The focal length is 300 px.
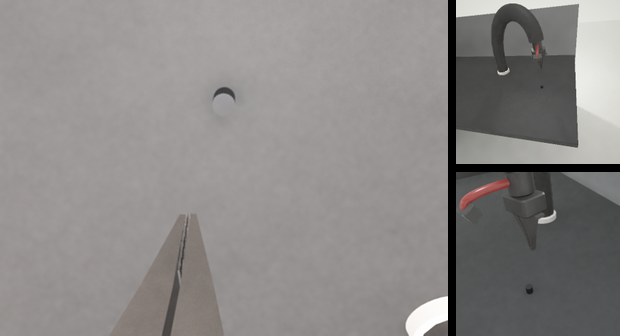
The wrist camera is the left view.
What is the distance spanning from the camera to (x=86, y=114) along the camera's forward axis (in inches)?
9.46

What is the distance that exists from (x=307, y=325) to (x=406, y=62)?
31.1 cm

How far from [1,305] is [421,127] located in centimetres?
49.3

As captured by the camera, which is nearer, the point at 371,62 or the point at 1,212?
the point at 371,62

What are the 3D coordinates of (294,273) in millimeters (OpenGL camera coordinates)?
(76, -114, -323)

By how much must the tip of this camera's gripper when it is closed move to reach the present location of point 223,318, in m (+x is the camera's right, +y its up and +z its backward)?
(0.015, -0.160, -0.230)

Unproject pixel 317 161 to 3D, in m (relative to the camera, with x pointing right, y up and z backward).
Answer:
(0.080, 0.006, -0.255)

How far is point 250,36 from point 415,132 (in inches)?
6.00

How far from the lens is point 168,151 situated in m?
0.255

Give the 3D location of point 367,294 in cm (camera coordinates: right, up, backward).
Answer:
(16.2, -14.3, -33.7)

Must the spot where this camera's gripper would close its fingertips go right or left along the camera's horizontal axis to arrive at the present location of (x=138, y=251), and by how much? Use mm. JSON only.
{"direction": "left", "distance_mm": 74}

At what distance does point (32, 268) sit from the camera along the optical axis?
332 millimetres

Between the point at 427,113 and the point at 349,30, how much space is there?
0.093m

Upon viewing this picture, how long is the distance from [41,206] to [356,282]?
335mm

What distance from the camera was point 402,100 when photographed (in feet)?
0.744

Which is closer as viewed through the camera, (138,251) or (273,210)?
(273,210)

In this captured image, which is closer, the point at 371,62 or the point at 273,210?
the point at 371,62

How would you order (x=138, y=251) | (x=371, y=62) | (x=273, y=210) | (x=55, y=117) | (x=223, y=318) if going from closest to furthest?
(x=371, y=62) < (x=55, y=117) < (x=273, y=210) < (x=138, y=251) < (x=223, y=318)

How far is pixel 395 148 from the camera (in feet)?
0.810

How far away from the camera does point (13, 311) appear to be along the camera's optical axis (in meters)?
0.373

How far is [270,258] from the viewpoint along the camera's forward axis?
1.029ft

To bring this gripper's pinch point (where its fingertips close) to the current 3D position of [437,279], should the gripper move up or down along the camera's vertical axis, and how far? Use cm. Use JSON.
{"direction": "down", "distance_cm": 9.6}

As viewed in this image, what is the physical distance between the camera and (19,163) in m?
0.265

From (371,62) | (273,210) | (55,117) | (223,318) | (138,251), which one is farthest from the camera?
(223,318)

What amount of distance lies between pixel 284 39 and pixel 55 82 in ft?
0.569

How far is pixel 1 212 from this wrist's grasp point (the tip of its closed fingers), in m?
0.258

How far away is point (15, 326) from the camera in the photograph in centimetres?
38.8
